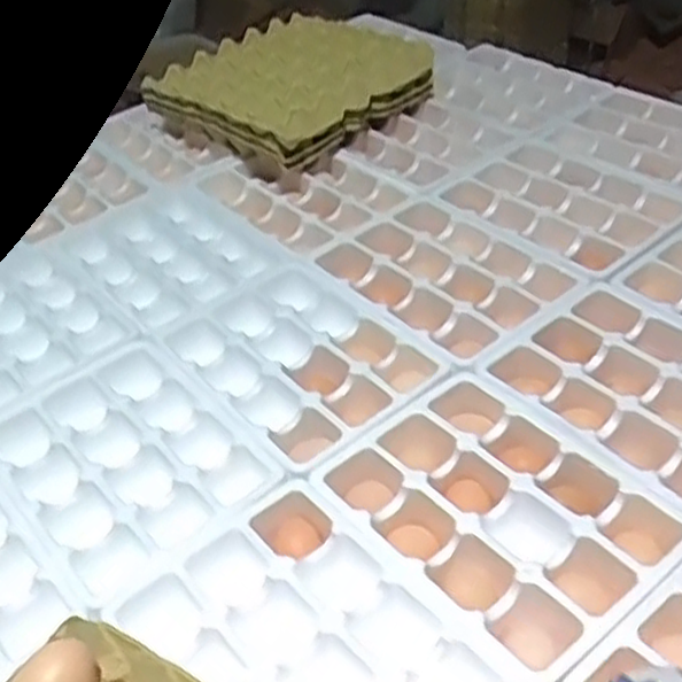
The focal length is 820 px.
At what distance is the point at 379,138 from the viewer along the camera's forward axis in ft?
3.736

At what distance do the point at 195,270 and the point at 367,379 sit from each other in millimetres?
276

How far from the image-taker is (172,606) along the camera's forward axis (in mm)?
582

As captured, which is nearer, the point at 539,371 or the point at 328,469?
the point at 328,469

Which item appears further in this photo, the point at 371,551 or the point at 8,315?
the point at 8,315

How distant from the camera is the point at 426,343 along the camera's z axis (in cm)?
77.5

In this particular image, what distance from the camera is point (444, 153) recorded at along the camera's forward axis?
3.530 ft

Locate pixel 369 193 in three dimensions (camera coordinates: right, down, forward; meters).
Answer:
(0.035, -0.186, 1.044)

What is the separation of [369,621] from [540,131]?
75.3 cm

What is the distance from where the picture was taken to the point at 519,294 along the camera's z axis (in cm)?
82.3

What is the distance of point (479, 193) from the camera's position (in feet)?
3.289

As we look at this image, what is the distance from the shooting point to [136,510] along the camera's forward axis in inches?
25.85

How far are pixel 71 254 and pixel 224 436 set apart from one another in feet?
1.272

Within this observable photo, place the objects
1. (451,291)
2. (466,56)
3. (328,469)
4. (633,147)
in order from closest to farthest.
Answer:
(328,469) → (451,291) → (633,147) → (466,56)

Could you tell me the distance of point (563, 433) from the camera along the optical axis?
675 mm

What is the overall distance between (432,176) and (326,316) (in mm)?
304

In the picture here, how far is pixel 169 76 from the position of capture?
3.925ft

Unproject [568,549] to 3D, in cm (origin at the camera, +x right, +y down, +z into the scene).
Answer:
(16.5, 15.1, 59.7)

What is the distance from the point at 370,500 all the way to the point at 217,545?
13.4 centimetres

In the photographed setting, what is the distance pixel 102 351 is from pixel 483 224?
0.438 metres

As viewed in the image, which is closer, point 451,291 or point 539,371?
point 539,371

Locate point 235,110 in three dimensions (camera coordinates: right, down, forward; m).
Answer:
(-0.135, -0.295, 1.063)

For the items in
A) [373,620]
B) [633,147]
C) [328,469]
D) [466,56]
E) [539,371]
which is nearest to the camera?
[373,620]
